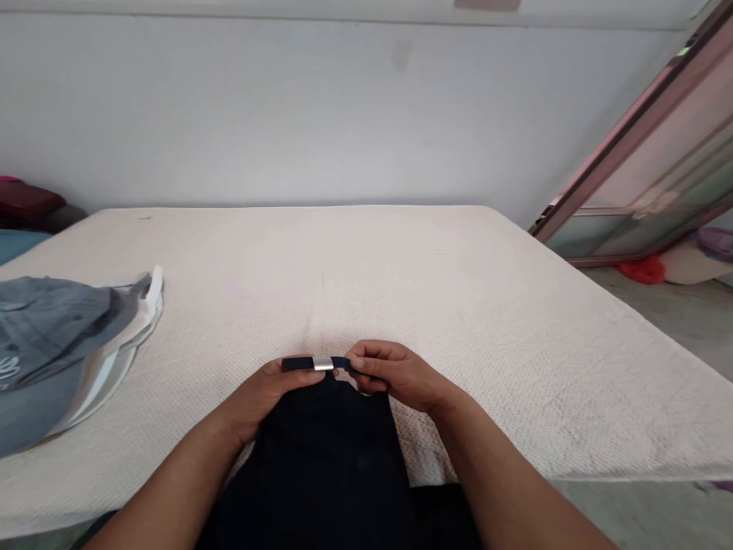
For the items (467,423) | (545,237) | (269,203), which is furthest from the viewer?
(545,237)

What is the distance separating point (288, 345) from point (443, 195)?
865 millimetres

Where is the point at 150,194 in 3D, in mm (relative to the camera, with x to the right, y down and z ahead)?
(-662, -331, 688)

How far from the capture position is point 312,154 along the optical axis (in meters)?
0.733

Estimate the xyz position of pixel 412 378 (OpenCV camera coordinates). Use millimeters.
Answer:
(44, 133, 237)

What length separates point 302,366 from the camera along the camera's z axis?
0.233 metres

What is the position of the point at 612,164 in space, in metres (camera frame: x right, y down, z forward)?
(0.750, -0.455, 0.812)

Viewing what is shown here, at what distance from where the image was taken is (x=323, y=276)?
513 millimetres

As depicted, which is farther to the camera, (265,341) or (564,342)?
(564,342)

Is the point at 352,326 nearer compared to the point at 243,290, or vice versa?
the point at 352,326

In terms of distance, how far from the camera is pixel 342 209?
81.8 centimetres

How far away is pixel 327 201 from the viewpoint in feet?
2.738

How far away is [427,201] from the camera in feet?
3.032

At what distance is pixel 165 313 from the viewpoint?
406 mm

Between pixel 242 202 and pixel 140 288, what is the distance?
0.490 m

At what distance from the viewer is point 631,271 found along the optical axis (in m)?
1.341

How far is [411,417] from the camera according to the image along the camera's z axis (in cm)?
31.0

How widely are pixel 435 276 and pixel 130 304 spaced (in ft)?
1.805

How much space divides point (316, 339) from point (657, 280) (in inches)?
70.44

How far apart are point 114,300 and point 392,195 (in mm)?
838

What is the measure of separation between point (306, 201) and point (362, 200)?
0.200 meters

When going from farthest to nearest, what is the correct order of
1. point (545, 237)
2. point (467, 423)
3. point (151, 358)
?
point (545, 237), point (151, 358), point (467, 423)

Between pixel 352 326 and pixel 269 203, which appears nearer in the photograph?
pixel 352 326
